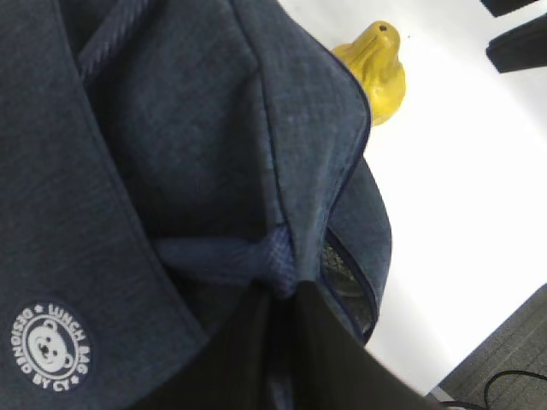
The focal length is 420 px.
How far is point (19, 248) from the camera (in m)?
0.126
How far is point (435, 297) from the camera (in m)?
0.359
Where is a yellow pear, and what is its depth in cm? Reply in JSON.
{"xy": [371, 57], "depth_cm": 30.9}
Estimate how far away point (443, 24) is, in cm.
42.6
